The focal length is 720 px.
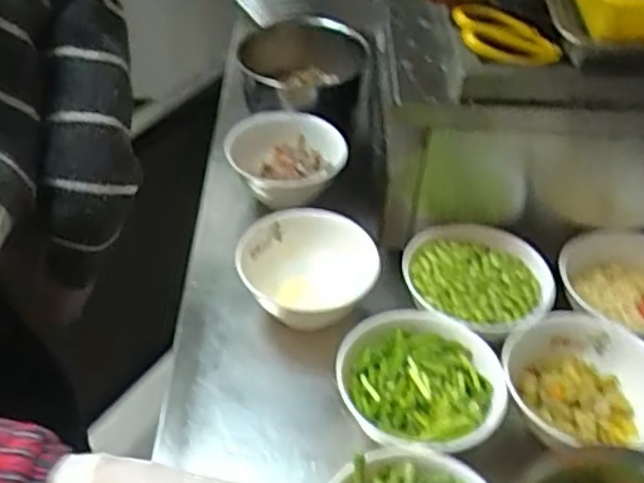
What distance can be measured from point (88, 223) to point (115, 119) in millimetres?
109

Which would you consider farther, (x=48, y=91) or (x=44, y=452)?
(x=48, y=91)

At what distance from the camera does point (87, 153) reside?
71.2 cm

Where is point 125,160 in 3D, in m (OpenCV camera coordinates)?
(-0.202, -0.083, 0.731)

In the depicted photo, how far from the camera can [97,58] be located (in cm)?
73.2

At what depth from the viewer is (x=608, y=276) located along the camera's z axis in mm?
787

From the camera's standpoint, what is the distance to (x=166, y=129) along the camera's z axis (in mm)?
1265

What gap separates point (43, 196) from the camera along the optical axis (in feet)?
2.305

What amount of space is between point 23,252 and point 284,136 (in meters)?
0.374

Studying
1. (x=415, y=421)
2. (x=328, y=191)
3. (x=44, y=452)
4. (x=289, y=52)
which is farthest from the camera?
(x=289, y=52)

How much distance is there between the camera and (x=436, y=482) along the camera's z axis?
22.84 inches

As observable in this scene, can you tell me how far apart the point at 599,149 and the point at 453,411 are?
1.007ft

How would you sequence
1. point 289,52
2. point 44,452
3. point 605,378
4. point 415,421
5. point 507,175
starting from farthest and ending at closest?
point 289,52 → point 507,175 → point 605,378 → point 415,421 → point 44,452

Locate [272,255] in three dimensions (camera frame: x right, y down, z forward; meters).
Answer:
(-0.056, 0.016, 0.811)

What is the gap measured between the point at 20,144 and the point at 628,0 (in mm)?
560

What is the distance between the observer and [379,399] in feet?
2.108

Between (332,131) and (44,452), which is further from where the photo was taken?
(332,131)

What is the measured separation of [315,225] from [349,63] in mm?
337

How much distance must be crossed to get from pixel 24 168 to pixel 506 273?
0.489 metres

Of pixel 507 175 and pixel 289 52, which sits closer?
pixel 507 175

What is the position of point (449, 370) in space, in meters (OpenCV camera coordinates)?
(0.114, 0.116, 0.661)

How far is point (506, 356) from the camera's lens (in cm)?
67.8

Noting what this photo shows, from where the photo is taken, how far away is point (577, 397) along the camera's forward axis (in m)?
0.675
